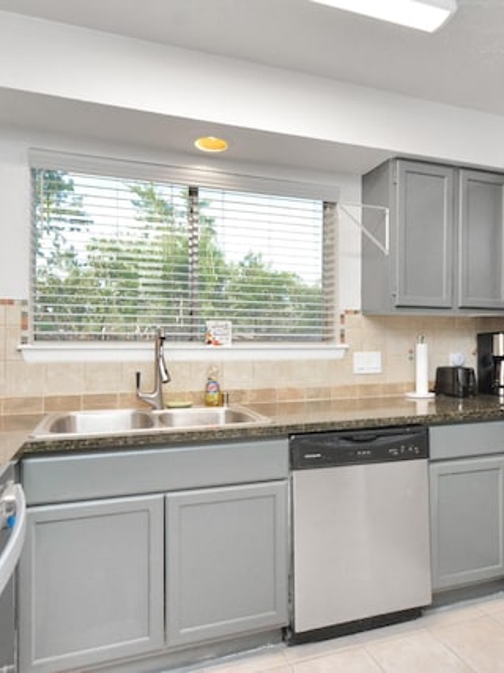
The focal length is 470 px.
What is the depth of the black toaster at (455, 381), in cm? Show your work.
Opposite edges: (434, 381), (476, 381)
True size ≈ 24.0 cm
Size in pixels = 476 − 434 = 42 px
Depth = focal length × true size / size in pixels = 470 × 24.0 / 42 = 268.6 cm
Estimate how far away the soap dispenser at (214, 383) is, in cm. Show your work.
Opposite edges: (214, 365), (214, 406)
True size ≈ 20.0 cm
Size in pixels = 406 − 365 = 41 px
Depth = focal length × true size / size in pixels = 470 × 20.0 / 41 = 229.3 cm
